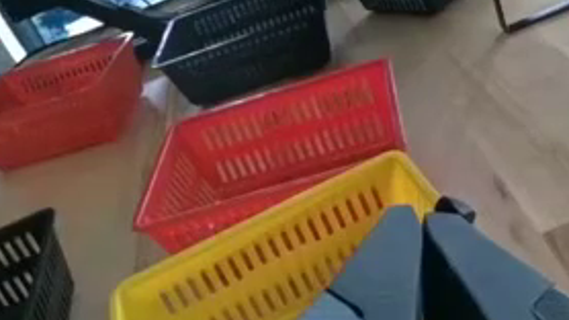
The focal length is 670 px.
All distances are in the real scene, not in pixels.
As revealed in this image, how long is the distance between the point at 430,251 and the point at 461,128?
35.6cm

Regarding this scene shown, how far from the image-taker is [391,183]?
1.076 ft

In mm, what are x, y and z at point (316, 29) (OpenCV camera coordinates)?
(28, -111, 561)

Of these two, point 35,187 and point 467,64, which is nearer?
point 467,64

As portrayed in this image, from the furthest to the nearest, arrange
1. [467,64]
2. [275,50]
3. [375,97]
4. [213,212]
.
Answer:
[275,50], [467,64], [375,97], [213,212]

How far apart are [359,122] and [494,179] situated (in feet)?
0.33

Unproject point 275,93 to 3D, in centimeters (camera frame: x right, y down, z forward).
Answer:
(-0.5, -4.4, 43.4)

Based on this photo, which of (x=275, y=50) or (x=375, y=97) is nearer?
(x=375, y=97)

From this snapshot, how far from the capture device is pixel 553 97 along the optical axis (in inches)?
16.44

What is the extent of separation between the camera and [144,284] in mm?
321

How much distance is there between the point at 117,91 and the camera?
0.62m

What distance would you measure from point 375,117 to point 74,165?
11.58 inches

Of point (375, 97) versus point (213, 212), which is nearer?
point (213, 212)

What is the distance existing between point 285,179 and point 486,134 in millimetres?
136

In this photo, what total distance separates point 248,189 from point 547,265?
214mm

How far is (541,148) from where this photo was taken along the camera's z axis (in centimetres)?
38.0

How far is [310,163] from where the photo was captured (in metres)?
0.45

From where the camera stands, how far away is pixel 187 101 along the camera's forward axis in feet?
2.05

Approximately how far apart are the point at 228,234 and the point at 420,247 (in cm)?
23.5

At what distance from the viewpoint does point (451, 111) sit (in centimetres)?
44.9

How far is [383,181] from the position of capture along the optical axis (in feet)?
1.07

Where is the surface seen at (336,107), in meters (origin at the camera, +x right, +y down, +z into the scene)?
(0.036, -0.035, 0.435)

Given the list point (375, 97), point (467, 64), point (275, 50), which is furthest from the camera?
point (275, 50)
